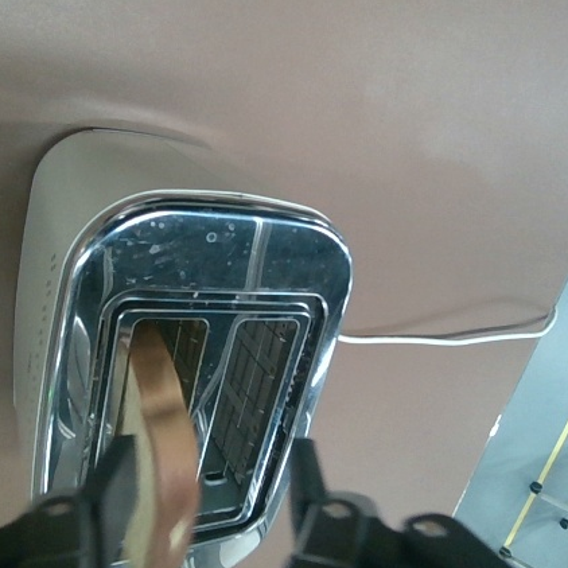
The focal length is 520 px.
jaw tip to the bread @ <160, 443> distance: 7.5 centimeters
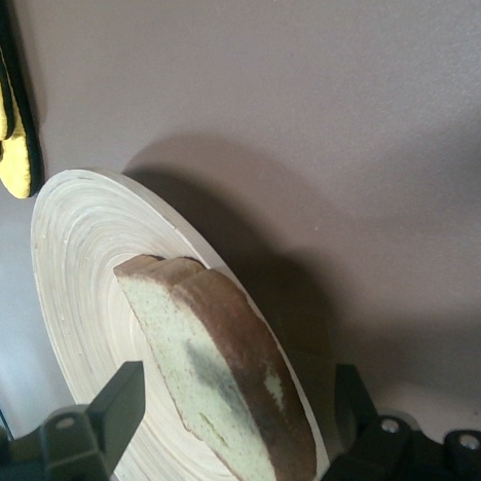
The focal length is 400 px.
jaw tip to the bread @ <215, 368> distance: 1.5 centimeters
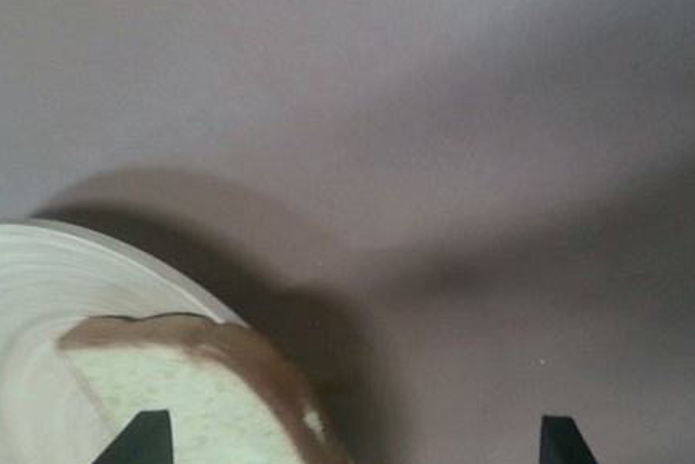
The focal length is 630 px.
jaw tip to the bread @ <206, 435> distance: 12.3 centimeters
